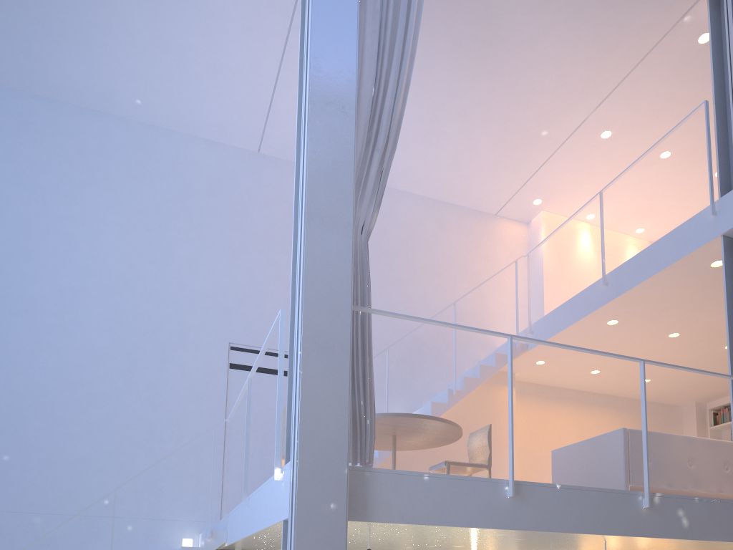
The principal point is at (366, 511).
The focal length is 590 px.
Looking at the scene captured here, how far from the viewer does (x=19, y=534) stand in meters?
3.03

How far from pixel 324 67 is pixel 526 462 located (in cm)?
301

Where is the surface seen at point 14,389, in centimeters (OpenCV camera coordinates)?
(-185, -65, 310)

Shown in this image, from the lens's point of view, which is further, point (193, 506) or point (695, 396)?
point (695, 396)

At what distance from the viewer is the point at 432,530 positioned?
77.6 inches

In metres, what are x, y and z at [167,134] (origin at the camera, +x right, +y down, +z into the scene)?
(-1.19, -2.26, 3.53)

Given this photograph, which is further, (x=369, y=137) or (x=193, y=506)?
(x=193, y=506)

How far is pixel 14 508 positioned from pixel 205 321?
1.47 meters

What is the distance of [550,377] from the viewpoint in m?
4.27

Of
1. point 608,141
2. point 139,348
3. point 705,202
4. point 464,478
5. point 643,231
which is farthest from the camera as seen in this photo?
point 643,231

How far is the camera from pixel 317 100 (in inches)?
69.1

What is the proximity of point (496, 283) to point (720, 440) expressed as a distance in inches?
82.8

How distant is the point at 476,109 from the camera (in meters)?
3.35

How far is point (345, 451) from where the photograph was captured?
1.67 m

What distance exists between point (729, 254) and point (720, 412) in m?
2.59

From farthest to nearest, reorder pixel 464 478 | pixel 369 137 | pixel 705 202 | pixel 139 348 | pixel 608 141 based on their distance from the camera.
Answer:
pixel 705 202, pixel 608 141, pixel 139 348, pixel 369 137, pixel 464 478

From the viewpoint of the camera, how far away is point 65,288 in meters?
3.24

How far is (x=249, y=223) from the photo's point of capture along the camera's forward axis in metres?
3.64

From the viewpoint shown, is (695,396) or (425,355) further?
(695,396)

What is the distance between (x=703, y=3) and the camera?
2720 millimetres

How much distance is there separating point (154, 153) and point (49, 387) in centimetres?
156

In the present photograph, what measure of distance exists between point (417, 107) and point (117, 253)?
1.90 meters

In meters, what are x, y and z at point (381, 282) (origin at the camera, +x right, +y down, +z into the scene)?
(0.10, -1.52, 3.91)
